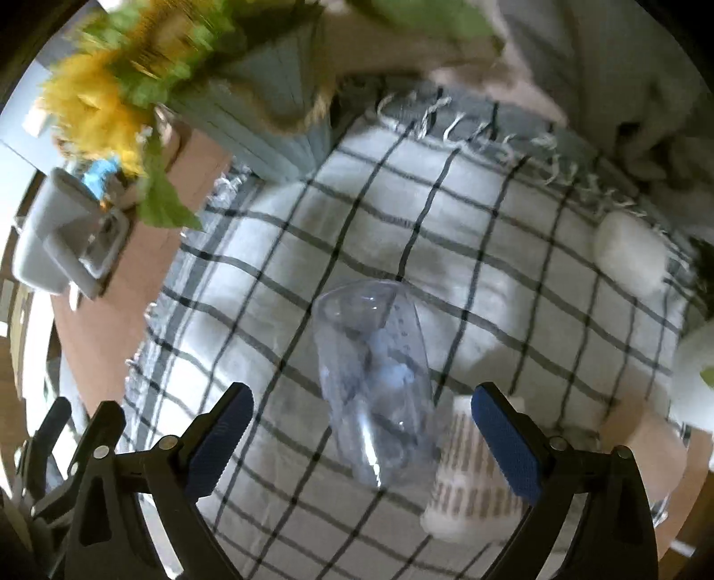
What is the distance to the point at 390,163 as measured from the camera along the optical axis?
0.265 m

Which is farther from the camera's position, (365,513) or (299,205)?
(299,205)

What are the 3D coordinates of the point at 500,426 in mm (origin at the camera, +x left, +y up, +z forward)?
(-49, -42, 81)

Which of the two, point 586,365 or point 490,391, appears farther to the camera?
point 586,365

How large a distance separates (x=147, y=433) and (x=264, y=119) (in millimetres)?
386

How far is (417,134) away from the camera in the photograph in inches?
9.99

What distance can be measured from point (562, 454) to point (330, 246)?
24.0 centimetres

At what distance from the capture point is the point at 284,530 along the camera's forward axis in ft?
0.647

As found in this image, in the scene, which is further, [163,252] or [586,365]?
[163,252]

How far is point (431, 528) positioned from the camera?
0.423 feet

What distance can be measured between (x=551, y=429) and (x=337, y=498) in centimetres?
19.6

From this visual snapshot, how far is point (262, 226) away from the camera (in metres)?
0.277

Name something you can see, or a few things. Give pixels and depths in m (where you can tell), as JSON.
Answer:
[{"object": "checked cloth", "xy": [513, 276], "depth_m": 0.214}, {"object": "clear plastic cup", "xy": [373, 383]}, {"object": "white patterned cup", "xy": [473, 482], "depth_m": 0.131}]

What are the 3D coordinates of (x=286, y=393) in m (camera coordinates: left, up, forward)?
(0.067, -0.078, 0.229)

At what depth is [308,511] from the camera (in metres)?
0.199

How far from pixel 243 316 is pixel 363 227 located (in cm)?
14.6

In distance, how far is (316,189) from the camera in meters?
0.275

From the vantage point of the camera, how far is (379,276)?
238 millimetres
